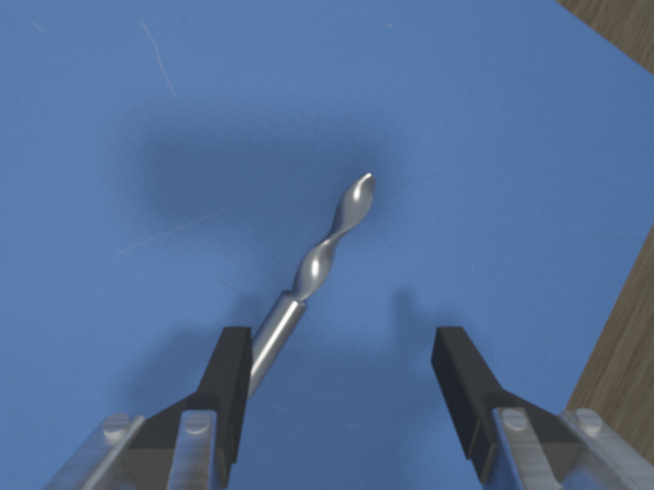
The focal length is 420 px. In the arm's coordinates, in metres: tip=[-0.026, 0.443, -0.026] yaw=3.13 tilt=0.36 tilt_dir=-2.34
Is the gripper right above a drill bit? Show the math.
Drill bit: pixel (308, 280)
Spot straight below the gripper: (307, 297)
Error right in the image ≈ 0.001 m
Error up in the image ≈ 0.006 m
Image right, in the arm's axes = (cos(yaw), sin(yaw)) = (cos(3.13), sin(3.13)) = (-1.000, 0.012)
Image up, in the arm's axes = (-sin(yaw), cos(yaw)) = (-0.012, -1.000)
Move = error right × image right + error up × image up = 0.001 × (-1.000, 0.012) + 0.006 × (-0.012, -1.000) = (-0.001, -0.006) m
Goal = tip + move = (-0.026, 0.443) + (-0.001, -0.006) = (-0.027, 0.437) m
Length of the move = √((-0.001)² + (-0.006)²) = 0.006 m
Lined up (within 0.02 m)? 0.006 < 0.02, so yes
